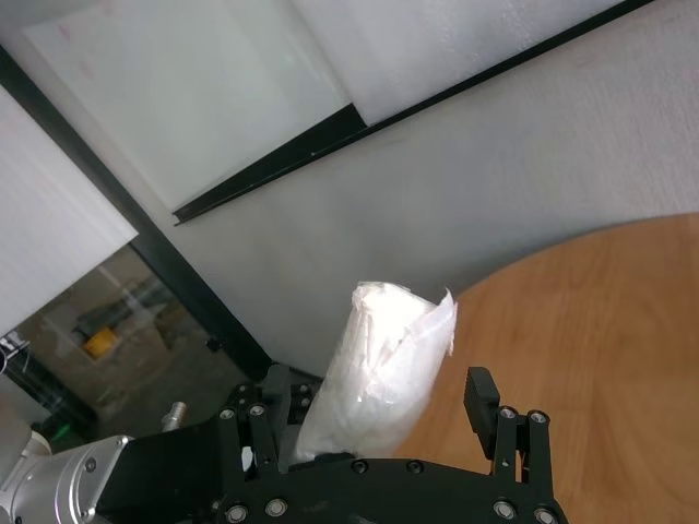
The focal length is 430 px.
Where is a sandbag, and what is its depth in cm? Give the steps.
Location: (377, 366)
Edge pixels: (331, 362), (428, 400)
Span in the image = sqrt((428 - 331)^2 + (400 - 362)^2) = 104 px
Actual span ≈ 4.6 cm
Depth = focal length * actual span / span in the image = 430 * 4.6 / 104 = 19.0 cm
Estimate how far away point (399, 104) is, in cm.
62.2
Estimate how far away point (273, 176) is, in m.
1.008
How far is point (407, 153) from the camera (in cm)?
70.7
